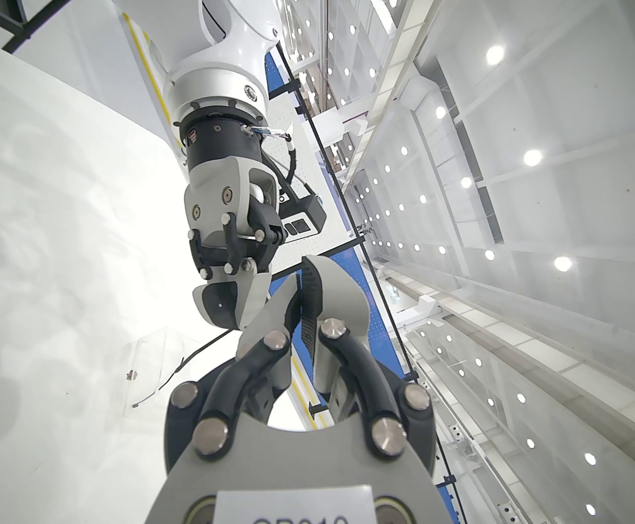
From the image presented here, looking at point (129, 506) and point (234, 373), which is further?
point (129, 506)

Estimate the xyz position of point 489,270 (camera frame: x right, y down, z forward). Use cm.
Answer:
(336.4, 21.3, 443.6)

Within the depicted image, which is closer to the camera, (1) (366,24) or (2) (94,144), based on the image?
(2) (94,144)

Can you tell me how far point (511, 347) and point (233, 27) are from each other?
5.021m

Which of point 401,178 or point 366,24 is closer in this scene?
point 366,24

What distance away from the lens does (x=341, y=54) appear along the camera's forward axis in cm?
512.5

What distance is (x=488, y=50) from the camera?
9.127 ft

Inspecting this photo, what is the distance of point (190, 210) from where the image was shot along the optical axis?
0.192m

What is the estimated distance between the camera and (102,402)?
220 millimetres

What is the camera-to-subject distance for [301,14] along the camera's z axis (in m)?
4.950

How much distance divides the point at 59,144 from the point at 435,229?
20.158 feet

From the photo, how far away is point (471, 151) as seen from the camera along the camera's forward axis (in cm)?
390.8

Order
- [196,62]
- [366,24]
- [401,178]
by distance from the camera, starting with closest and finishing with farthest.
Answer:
1. [196,62]
2. [366,24]
3. [401,178]

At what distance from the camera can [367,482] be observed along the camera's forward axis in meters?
0.051

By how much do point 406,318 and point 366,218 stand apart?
9.869ft

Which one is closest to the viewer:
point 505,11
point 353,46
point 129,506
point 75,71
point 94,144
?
point 129,506

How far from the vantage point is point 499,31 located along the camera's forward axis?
2.542 m

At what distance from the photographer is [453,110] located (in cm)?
387.1

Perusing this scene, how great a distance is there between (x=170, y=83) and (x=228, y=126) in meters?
0.053

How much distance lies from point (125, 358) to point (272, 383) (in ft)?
0.902

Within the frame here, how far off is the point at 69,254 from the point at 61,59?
1.615 meters

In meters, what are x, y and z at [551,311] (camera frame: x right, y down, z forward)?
(3.562, 0.757, 3.371)

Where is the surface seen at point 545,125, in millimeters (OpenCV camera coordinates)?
(2774, -1583, 2609)
